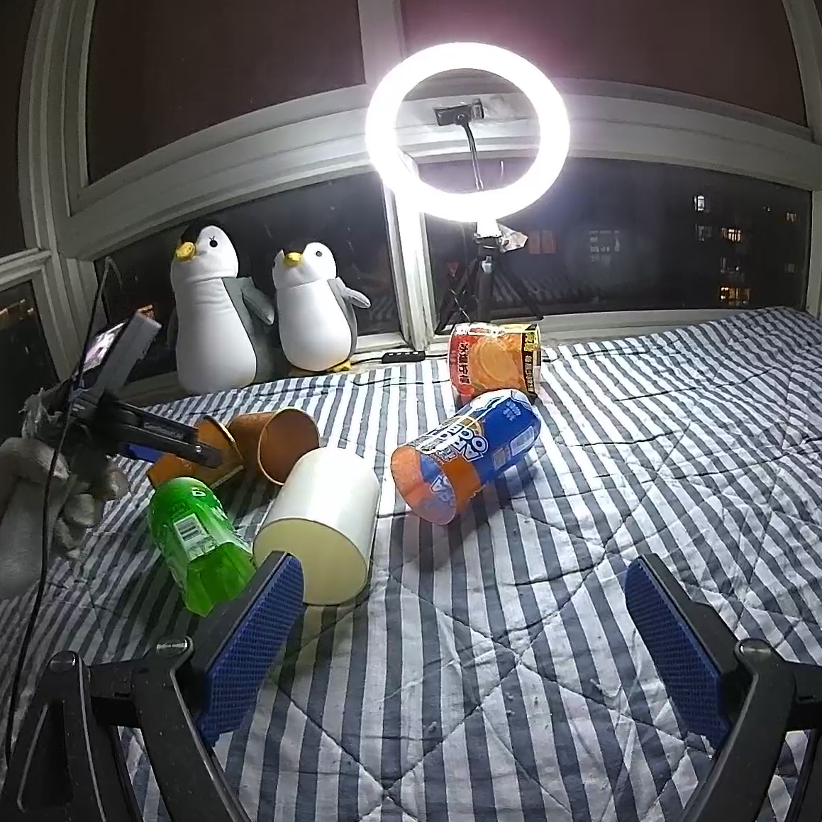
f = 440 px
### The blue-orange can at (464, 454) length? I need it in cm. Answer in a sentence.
The maximum extent of the blue-orange can at (464, 454) is roughly 13.4 cm.

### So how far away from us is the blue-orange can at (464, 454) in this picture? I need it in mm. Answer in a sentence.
The estimated depth of the blue-orange can at (464, 454) from the camera is 321 mm.

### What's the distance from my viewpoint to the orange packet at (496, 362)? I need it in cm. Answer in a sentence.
From the lens, the orange packet at (496, 362) is about 47.6 cm away.

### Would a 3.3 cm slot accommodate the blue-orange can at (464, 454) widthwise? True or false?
false

